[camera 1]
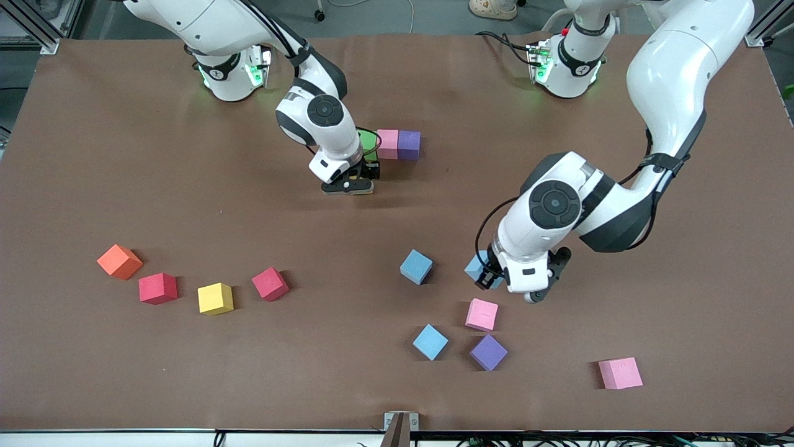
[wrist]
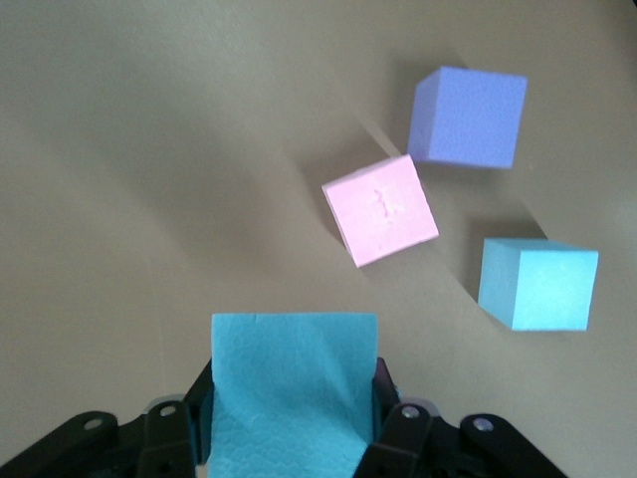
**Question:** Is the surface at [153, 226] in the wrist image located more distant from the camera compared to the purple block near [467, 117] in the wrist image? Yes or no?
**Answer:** yes

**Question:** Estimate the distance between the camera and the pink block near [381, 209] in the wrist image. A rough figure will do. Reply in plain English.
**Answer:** It's 27 cm away.

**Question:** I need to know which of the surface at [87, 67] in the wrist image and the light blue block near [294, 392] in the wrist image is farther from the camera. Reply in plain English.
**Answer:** The surface at [87, 67] in the wrist image lies farther out.

